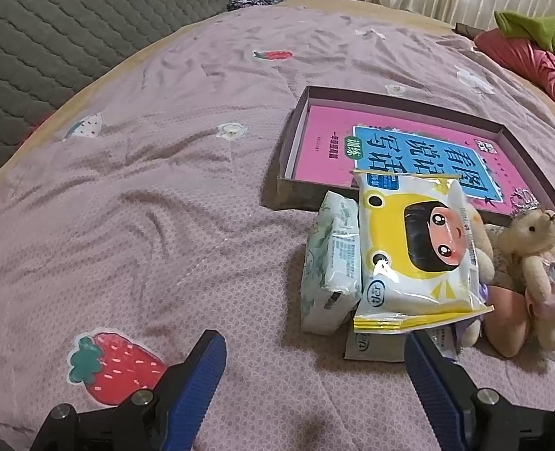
Let me know the depth of the pink dress located at (x=554, y=270). Use inches. Return JSON.
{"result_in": 5.8}

What is the direct line distance between the pale green tissue pack located at (x=331, y=263) and the purple bedspread located at (x=131, y=214) in inches? Return JSON.
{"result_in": 7.0}

does the camera sit more than 20 inches from the shallow box located at (x=294, y=142)
Return JSON.
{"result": false}

Camera-to-pale green tissue pack located at (x=331, y=263) range in inches? Return JSON.
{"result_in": 6.2}

what is distance of the yellow wipes pack located at (x=415, y=254) to the camera
Use inches. Return JSON.
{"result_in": 6.4}

Depth-wise, the purple bedspread located at (x=131, y=214) or the surface at (x=463, y=178): which comes first? Return JSON.
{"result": "purple bedspread located at (x=131, y=214)"}

How far do you reckon the yellow wipes pack located at (x=415, y=254) is from the pink book located at (x=322, y=138) in inches? Return JSON.
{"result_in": 8.4}

